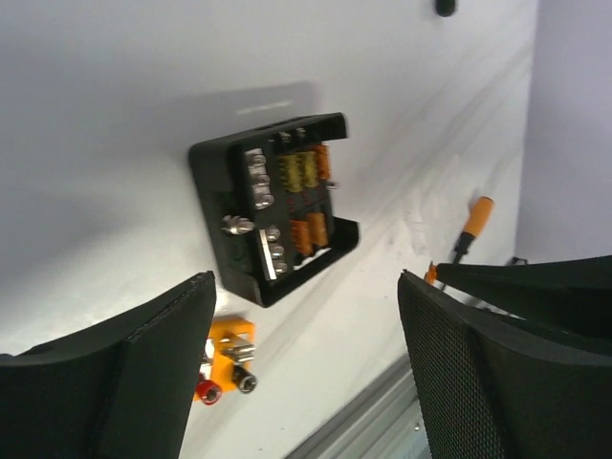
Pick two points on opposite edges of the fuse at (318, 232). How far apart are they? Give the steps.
Actual size ≈ 2.0 cm
Edges: (315, 212), (320, 246)
Size in pixels = √((320 - 315)² + (246 - 212)²) = 34 px
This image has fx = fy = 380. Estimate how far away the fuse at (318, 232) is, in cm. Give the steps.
Depth = focal length × actual size / size in pixels = 380 × 2.0 / 34 = 22.4 cm
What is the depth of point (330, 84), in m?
0.25
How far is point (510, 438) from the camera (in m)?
0.07
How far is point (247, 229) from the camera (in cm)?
18.4
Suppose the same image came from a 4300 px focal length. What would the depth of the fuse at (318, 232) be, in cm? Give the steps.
Depth = focal length × actual size / size in pixels = 4300 × 2.0 / 34 = 252.9 cm
